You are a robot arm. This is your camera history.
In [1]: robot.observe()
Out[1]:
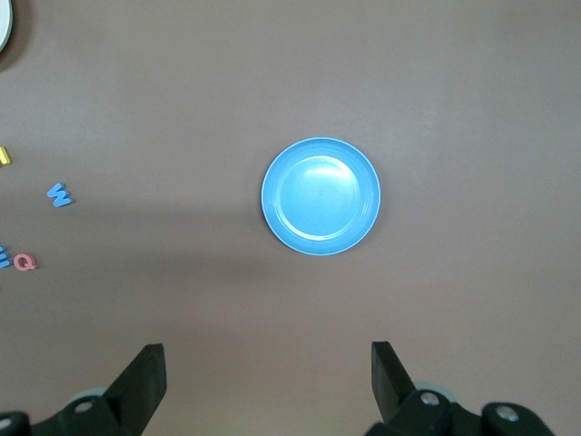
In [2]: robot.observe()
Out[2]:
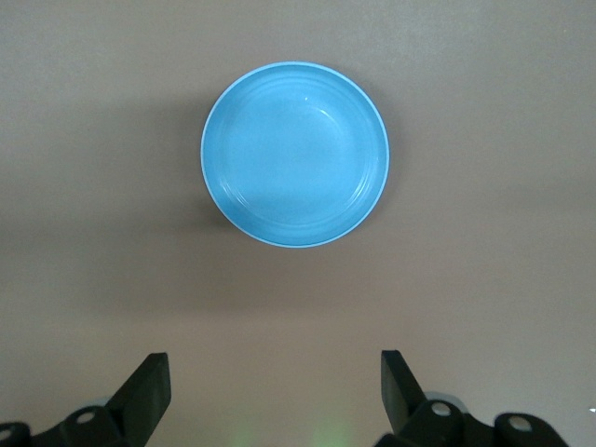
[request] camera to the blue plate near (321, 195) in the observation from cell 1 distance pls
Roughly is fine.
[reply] 24 inches.
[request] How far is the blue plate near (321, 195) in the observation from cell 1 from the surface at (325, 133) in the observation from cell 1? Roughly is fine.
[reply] 4 inches.
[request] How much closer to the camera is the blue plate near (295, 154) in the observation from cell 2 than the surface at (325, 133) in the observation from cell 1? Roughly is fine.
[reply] 8 inches.
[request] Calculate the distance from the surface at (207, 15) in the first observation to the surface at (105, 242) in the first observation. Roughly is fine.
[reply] 17 inches.
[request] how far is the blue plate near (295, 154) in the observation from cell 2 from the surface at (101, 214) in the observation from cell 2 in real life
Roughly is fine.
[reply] 10 inches.
